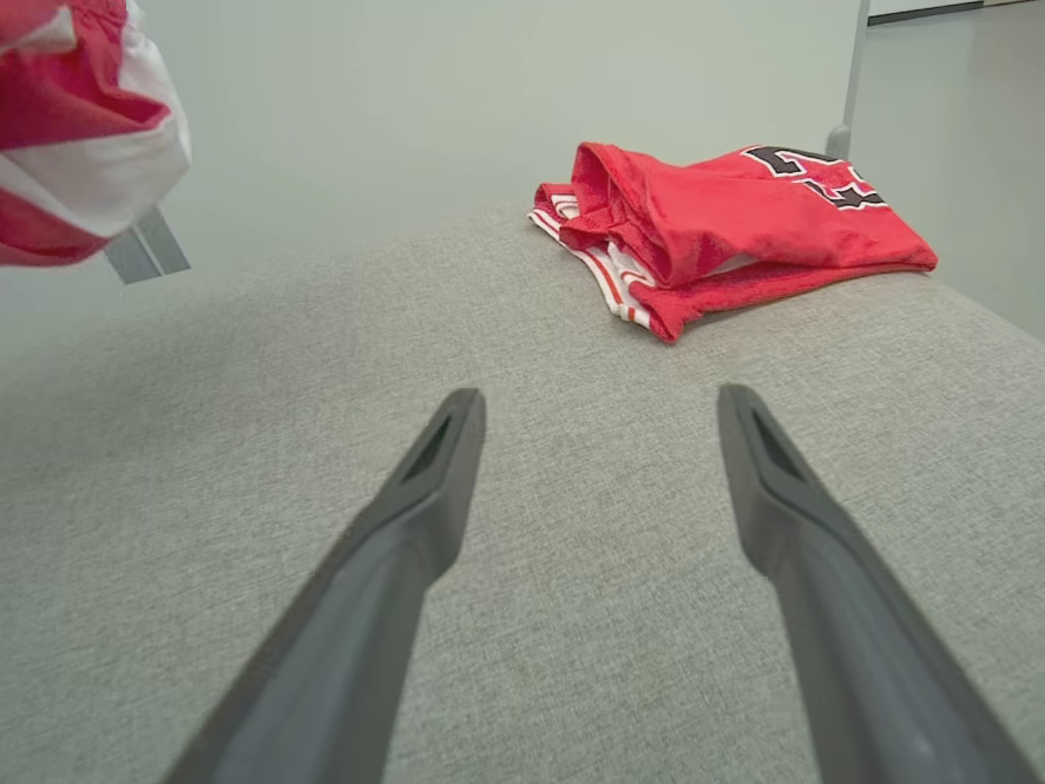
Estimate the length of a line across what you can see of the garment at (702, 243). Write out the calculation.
True span: about 22.5 cm
Endpoints: (557, 241), (929, 248)
Apparent span = sqrt((929 - 557)^2 + (248 - 241)^2) = 372 px
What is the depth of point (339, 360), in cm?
29.6
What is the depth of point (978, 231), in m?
1.219
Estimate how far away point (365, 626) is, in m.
0.064
